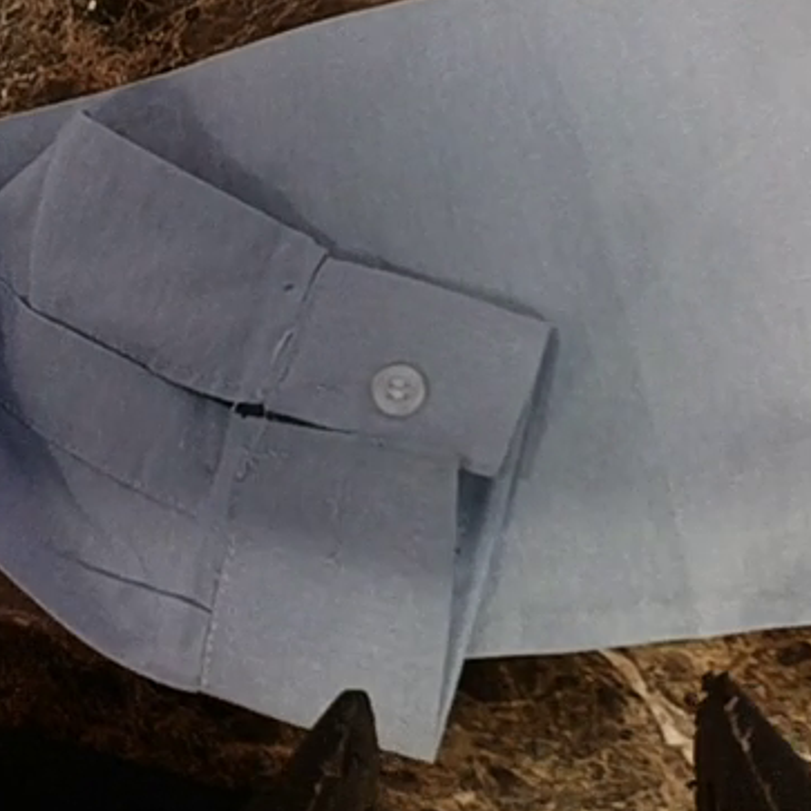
Question: How far must the arm move sideways so the gripper is aligned with the blue cloth at (x=800, y=269)?
Answer: It's 68 mm right.

Question: Calculate the end-effector-frame translation, excluding approach, that aligns the gripper with the buttoned sleeve cuff at (x=231, y=302).
Answer: Move the gripper 72 mm left and 19 mm up.

Question: From the camera, how far is the blue cloth at (x=800, y=269)?
Answer: Roughly 185 mm.

Question: Vertical offset of the blue cloth at (x=800, y=269) w.r.t. gripper axis, end-effector frame.
Answer: Should be 23 mm up.

